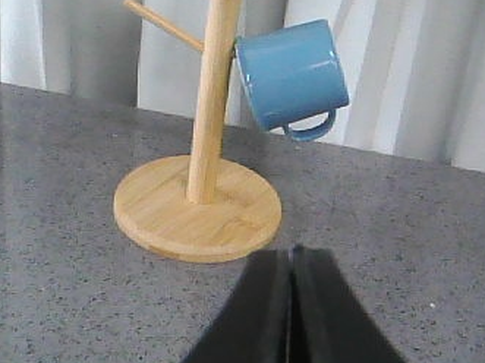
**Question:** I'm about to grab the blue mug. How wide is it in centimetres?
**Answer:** About 6.8 cm

